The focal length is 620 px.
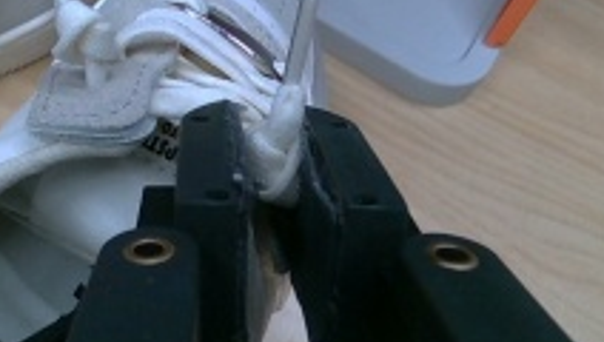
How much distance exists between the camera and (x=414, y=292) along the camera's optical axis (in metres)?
0.071

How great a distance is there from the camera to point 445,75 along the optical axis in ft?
0.716

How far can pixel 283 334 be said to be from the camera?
174 mm

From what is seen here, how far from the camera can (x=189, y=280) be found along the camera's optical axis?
6.5cm

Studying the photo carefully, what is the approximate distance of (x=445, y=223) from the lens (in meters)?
0.204

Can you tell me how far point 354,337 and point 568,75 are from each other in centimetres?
19.8

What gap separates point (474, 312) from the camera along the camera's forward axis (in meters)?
0.066

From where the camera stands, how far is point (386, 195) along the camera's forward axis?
82 millimetres

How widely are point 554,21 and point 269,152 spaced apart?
7.98 inches

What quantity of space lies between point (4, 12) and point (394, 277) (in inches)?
5.71

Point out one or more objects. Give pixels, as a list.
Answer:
- white lace (280,135)

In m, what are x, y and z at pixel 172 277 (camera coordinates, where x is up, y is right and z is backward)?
(-0.011, -0.014, -0.065)

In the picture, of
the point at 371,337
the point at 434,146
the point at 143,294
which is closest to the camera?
the point at 143,294

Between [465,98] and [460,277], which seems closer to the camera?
[460,277]

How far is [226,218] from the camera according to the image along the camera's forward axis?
75 mm

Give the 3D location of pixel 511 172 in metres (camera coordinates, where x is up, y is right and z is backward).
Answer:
(0.000, 0.069, -0.220)
